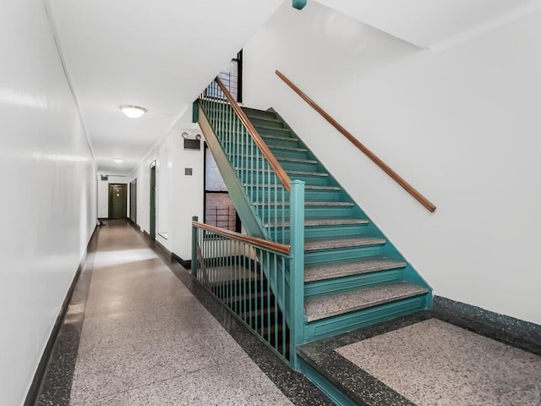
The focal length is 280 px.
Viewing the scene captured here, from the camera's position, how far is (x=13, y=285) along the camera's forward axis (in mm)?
1258

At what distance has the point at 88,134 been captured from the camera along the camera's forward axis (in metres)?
5.56

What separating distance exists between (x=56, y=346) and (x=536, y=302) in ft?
11.4

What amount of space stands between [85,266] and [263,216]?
3.63m

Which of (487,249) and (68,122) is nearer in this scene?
(487,249)

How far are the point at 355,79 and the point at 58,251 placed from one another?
3.55m

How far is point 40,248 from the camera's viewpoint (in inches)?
71.7

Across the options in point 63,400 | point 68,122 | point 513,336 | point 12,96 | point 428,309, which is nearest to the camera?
point 12,96

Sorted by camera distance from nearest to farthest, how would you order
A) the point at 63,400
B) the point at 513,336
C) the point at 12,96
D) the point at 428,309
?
1. the point at 12,96
2. the point at 63,400
3. the point at 513,336
4. the point at 428,309

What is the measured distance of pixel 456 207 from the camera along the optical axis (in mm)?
2334

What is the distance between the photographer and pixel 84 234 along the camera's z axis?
5090 mm

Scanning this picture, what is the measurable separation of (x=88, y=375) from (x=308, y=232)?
2072 mm

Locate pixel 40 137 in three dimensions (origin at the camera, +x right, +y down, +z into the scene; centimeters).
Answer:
(-153, -44, 185)

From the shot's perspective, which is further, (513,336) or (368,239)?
(368,239)

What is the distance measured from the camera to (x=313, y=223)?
286cm

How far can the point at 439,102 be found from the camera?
96.0 inches

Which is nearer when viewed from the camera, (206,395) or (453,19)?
(206,395)

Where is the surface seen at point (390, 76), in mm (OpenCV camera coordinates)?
(1235, -1296, 2850)

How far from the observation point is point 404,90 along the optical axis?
2.72 meters

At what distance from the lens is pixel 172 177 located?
4.97m

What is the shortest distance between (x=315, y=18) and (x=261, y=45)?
167cm

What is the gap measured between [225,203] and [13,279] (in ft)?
14.2

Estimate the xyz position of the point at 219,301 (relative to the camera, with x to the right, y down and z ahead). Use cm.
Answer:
(-56, 108, 305)
